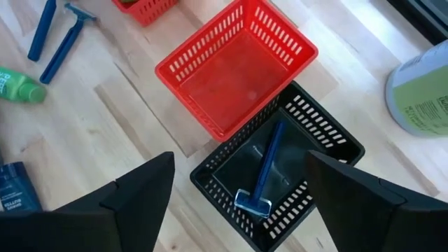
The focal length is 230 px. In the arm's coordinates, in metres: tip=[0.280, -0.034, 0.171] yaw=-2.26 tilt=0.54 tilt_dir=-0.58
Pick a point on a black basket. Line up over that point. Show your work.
Black basket: at (281, 178)
Going straight down, the gripper lands at: (240, 165)
Gap right in the image ≈ 0.049 m
Gap up in the image ≈ -0.015 m
Image right, in the arm's axes = (cos(yaw), sin(yaw)) = (cos(-2.26), sin(-2.26)) = (-0.636, -0.772)
Image up, in the arm's axes = (-sin(yaw), cos(yaw)) = (0.772, -0.636)
Move = gap right × image right + gap up × image up = 0.049 × (-0.636, -0.772) + (-0.015) × (0.772, -0.636) = (-0.043, -0.028) m
New position = tip + move = (0.280, -0.034) + (-0.043, -0.028) = (0.237, -0.062) m
Length of the move = √((-0.043)² + (-0.028)²) = 0.051 m
Lined up to begin with (within 0.02 m)? 0.051 ≥ 0.02, so no
